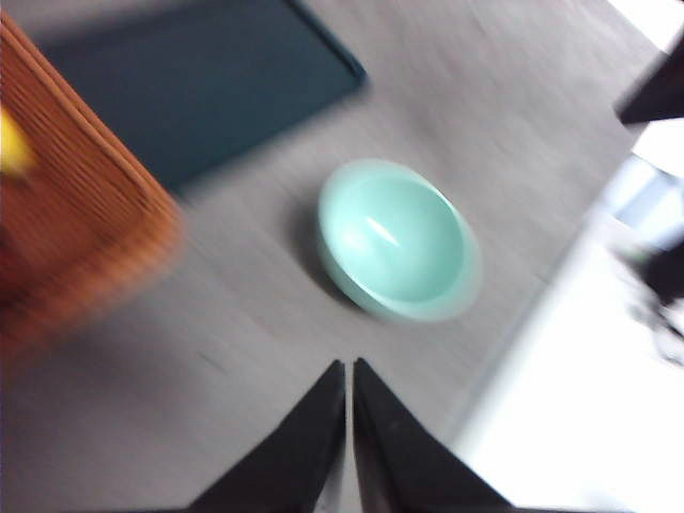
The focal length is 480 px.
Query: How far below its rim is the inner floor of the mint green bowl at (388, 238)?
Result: 4.7 centimetres
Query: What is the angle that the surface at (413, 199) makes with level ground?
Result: 68°
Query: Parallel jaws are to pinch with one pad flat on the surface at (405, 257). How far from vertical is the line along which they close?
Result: 29°
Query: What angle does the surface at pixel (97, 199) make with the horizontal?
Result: 66°
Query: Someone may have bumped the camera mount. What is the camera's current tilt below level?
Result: 55°
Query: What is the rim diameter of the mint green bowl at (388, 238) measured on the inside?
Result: 11.2 centimetres
